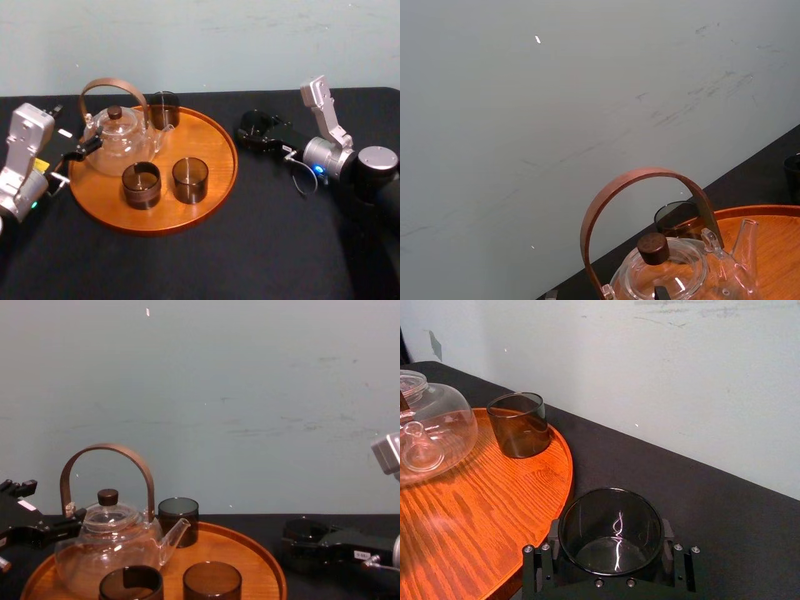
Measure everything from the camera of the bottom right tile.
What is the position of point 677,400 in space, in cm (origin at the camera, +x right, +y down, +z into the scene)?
(9.7, -6.8, 31.0)

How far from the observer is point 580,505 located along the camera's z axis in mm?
188

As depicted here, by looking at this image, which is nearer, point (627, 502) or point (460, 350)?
point (627, 502)

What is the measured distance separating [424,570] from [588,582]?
0.167 meters

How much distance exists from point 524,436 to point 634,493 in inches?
7.36

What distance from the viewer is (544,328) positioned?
1.312 feet

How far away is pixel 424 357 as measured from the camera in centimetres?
83.0

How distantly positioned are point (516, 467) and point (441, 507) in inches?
3.58

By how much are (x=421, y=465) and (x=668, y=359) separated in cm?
30.5

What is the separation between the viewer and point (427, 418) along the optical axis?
0.877 ft

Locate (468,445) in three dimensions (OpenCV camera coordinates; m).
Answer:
(-0.172, -0.011, 0.316)

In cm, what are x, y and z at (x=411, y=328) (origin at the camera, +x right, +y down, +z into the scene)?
(-60.5, -40.0, 78.2)

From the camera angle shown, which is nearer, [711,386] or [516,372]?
[711,386]

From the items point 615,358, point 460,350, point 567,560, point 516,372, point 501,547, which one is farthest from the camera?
point 460,350

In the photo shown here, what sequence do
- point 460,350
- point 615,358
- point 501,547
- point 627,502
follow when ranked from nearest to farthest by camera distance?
point 627,502 < point 501,547 < point 615,358 < point 460,350

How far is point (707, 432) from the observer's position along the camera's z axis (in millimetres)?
306

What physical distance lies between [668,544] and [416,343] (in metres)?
1.026

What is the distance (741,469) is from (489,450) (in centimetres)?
33.3

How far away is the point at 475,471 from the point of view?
0.309 meters

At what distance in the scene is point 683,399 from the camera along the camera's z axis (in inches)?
12.03

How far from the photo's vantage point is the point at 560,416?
1.462 ft

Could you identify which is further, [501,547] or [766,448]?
[766,448]

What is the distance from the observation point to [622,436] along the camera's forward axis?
0.380m
